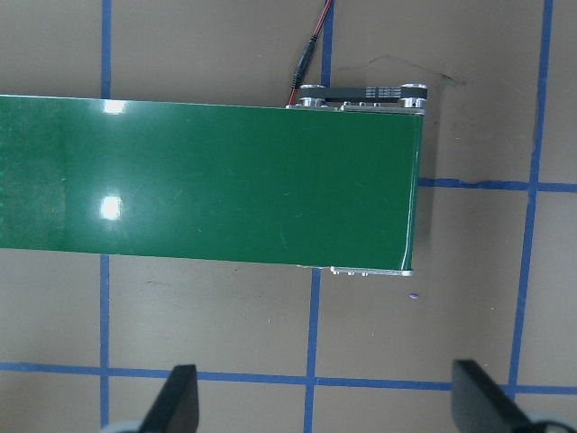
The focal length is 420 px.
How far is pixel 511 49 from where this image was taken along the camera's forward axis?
45.3 cm

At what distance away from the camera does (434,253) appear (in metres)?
0.476

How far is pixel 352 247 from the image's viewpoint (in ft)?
1.330

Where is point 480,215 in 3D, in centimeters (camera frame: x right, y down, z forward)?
(21.4, -0.1, 47.1)

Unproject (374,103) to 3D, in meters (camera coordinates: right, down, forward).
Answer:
(0.081, -0.110, 0.407)

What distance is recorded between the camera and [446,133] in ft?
1.517

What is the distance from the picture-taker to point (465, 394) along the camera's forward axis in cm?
13.3

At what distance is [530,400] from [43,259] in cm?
59.4

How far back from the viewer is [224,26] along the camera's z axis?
453 mm

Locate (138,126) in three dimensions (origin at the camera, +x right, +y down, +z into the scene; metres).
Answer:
(-0.147, -0.085, 0.398)

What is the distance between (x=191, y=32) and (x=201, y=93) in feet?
0.214

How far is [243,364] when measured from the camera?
491 mm

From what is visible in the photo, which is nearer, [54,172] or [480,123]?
[54,172]

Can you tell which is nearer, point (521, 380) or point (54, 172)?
point (54, 172)

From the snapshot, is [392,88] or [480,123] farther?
[480,123]

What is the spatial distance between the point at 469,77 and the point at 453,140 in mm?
70

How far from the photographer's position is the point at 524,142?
0.463m

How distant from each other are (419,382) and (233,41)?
0.444 metres

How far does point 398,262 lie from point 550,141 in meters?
0.231

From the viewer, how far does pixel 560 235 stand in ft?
1.552

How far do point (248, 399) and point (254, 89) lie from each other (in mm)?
358
